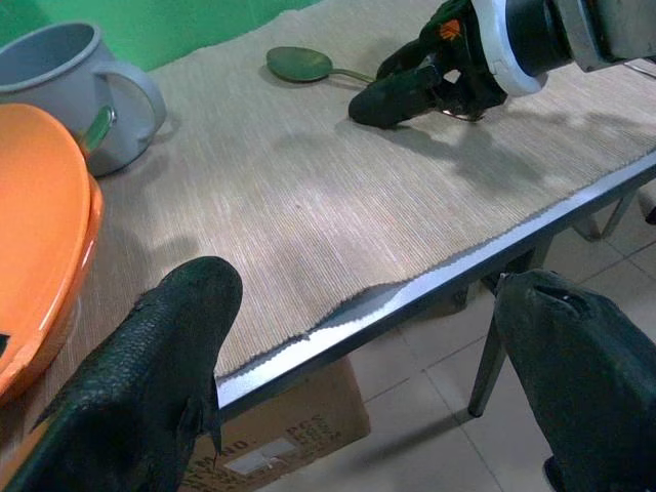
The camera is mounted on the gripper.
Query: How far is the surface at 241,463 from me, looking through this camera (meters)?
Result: 0.603 meters
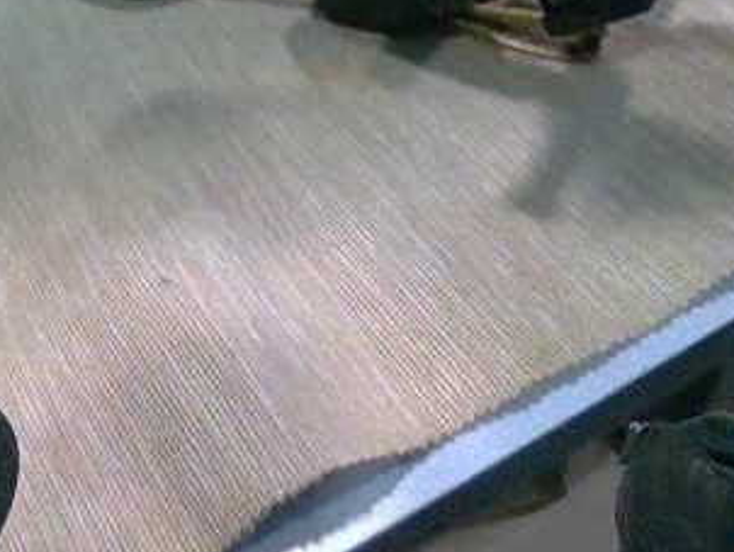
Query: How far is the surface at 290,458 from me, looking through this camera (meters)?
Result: 0.204 meters
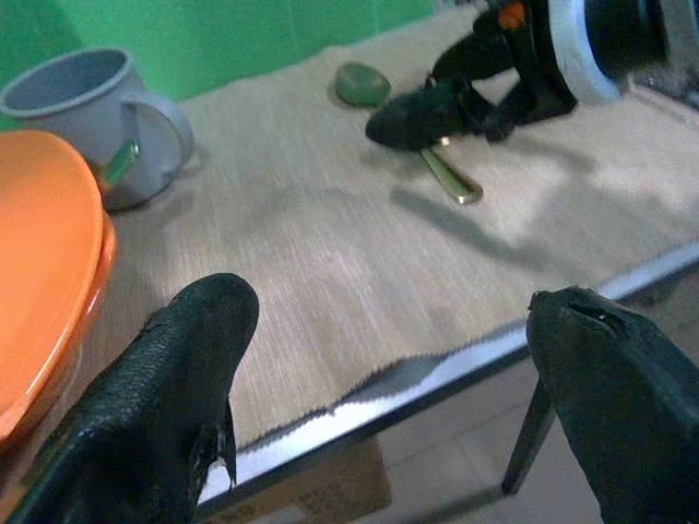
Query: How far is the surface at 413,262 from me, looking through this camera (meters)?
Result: 0.223 meters
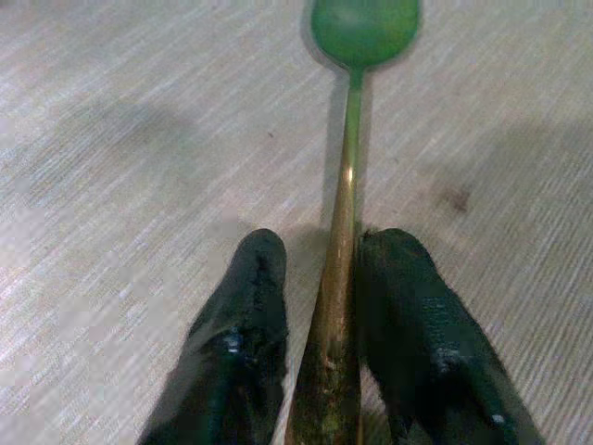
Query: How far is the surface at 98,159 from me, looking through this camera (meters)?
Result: 0.118 meters
